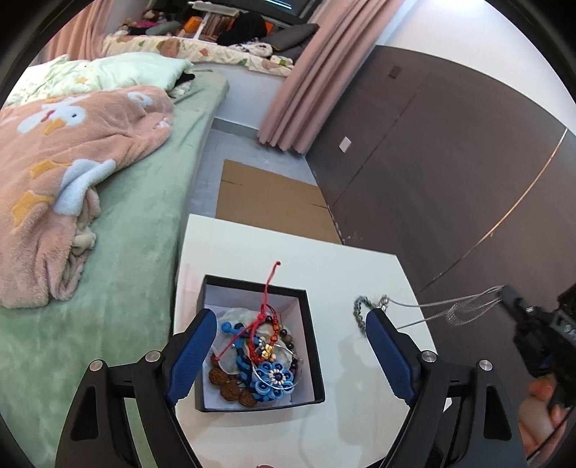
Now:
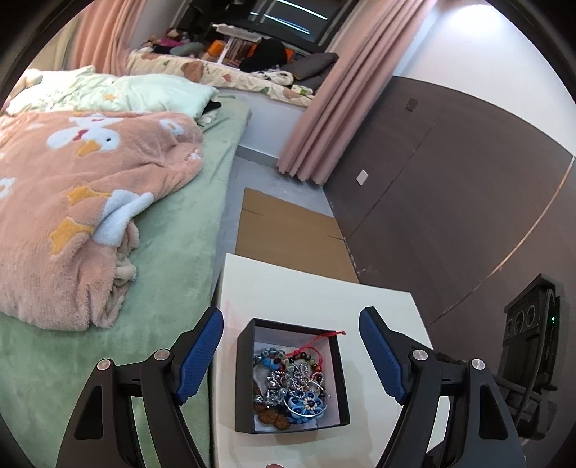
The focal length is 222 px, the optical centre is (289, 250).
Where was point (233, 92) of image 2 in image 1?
[210, 66]
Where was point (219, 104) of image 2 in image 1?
[192, 76]
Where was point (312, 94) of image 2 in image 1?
[292, 64]
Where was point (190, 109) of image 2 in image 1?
[161, 81]
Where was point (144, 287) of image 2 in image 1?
[103, 255]
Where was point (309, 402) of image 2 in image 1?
[275, 375]
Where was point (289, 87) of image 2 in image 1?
[268, 58]
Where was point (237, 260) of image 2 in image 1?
[200, 220]
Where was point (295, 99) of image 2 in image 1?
[274, 69]
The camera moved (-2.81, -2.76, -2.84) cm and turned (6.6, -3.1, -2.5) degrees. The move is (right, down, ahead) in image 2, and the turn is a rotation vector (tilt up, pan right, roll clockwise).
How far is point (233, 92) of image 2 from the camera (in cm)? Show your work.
Same point in image 1: (210, 66)
Lens distortion: too large to triangulate
Estimated depth ≈ 122.8 cm
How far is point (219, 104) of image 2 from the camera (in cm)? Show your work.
Same point in image 1: (192, 76)
Lens distortion: too large to triangulate
Estimated depth ≈ 72.0 cm
